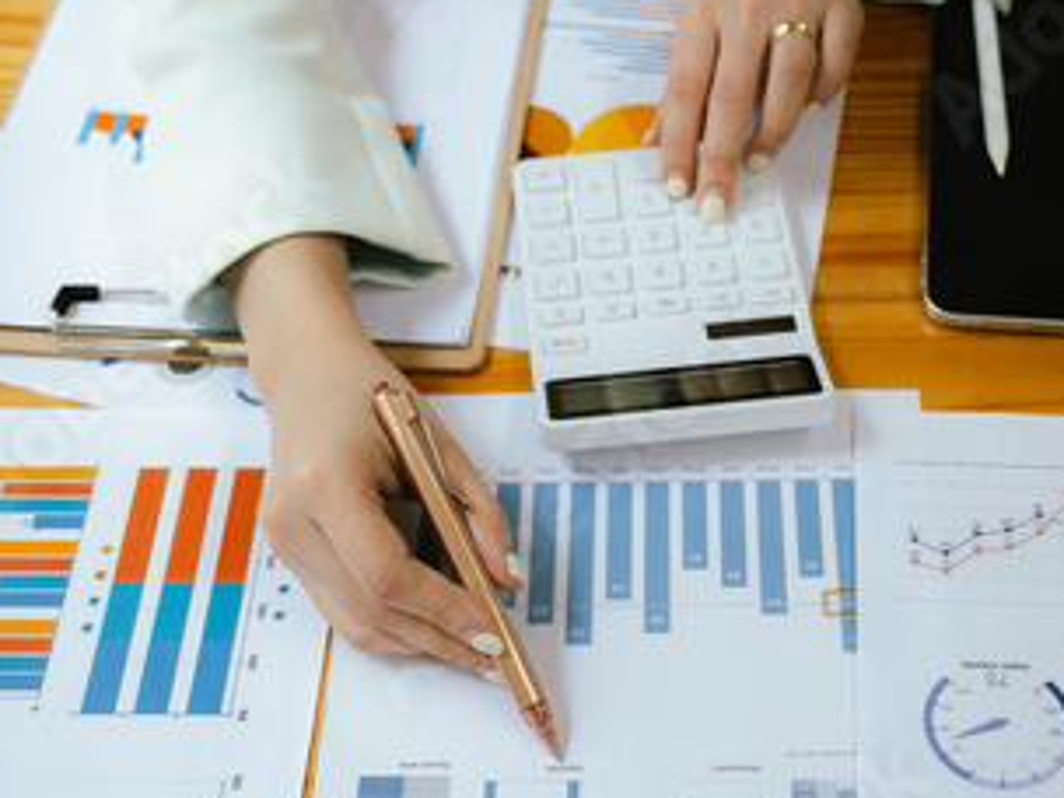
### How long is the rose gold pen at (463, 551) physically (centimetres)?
It's 12.7 centimetres long.

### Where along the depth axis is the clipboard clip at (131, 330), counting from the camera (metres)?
Roughly 0.552 metres.

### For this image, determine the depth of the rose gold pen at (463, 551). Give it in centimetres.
Approximately 48.9 centimetres.

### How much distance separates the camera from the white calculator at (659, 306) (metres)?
Close to 0.540 metres.

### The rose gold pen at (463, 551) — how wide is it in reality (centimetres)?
0.9 centimetres, roughly.

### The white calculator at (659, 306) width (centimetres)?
About 11.7 centimetres across.

